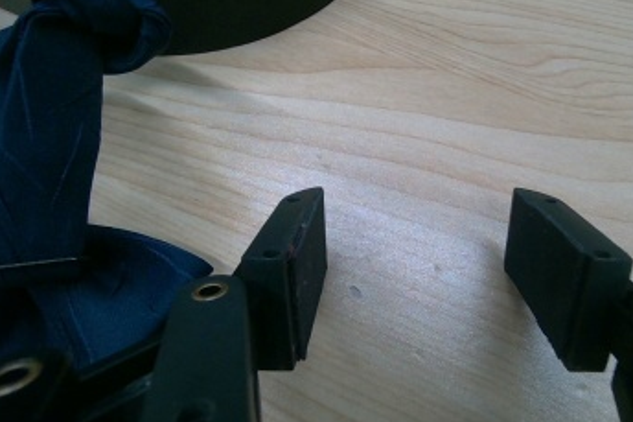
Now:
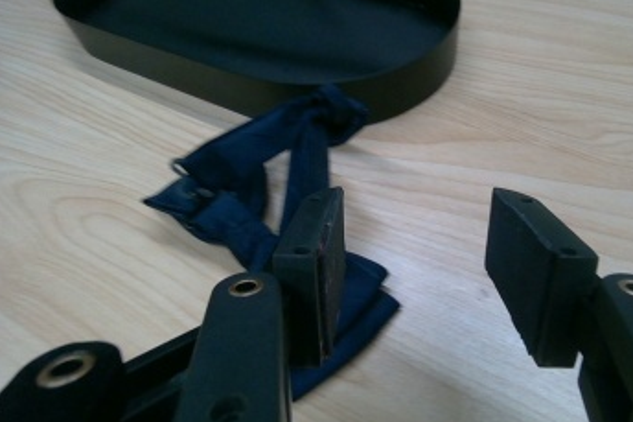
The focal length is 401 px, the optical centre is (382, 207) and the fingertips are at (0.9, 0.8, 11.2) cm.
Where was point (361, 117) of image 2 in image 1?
[157, 23]
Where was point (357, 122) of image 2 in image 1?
[153, 33]
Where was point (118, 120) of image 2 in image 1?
out of view
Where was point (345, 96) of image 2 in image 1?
out of view
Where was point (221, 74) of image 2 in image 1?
out of view
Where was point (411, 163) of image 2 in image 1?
[281, 100]
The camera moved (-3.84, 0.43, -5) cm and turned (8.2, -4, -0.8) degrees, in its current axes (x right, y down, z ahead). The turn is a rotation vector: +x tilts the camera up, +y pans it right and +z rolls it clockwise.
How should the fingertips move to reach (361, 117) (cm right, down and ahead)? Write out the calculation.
In image 1: (157, 23)
Lens distortion: small
With the camera's turn undone = (157, 23) rotated by (-8.2, 4, 0.8) degrees = (205, 91)
Parallax in x = 205 − 361 = -156 px
Pixels from centre = 205 − 382 = -177 px
Depth = (focal length × move right − pixels from centre × move ahead) ÷ parallax = (401 × (-3.84) − (-177) × (-5)) ÷ (-156) = (-1539.84 − 885) ÷ (-156) = -2424.84 ÷ (-156) = 15.5 cm
Right of the camera = (x − centre x) × depth ÷ focal length = (361 − 382) × 15.5 ÷ 401 = -0.8 cm
Down from the camera = (y − centre y) × depth ÷ focal length = (117 − 207) × 15.5 ÷ 401 = -3.5 cm
Offset = (right, down, depth) − fingertips = (-0.8, -3.5, 15.5) − (0.9, 0.8, 11.2) = (-1.7, -4.3, 4.3) cm
Would the fingertips close on that exact spot? no
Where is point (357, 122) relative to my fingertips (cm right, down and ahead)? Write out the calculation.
In image 1: (153, 33)
Lens distortion: small
With the camera's turn undone = (153, 33) rotated by (-8.2, 4, 0.8) degrees = (201, 100)
Parallax in x = 201 − 357 = -156 px
Pixels from centre = 201 − 382 = -181 px
Depth = (focal length × move right − pixels from centre × move ahead) ÷ parallax = (401 × (-3.84) − (-181) × (-5)) ÷ (-156) = (-1539.84 − 905) ÷ (-156) = -2444.84 ÷ (-156) = 15.7 cm
Right of the camera = (x − centre x) × depth ÷ focal length = (357 − 382) × 15.7 ÷ 401 = -1.0 cm
Down from the camera = (y − centre y) × depth ÷ focal length = (122 − 207) × 15.7 ÷ 401 = -3.3 cm
Offset = (right, down, depth) − fingertips = (-1.0, -3.3, 15.7) − (0.9, 0.8, 11.2) = (-1.9, -4.1, 4.5) cm
Would the fingertips close on that exact spot? no
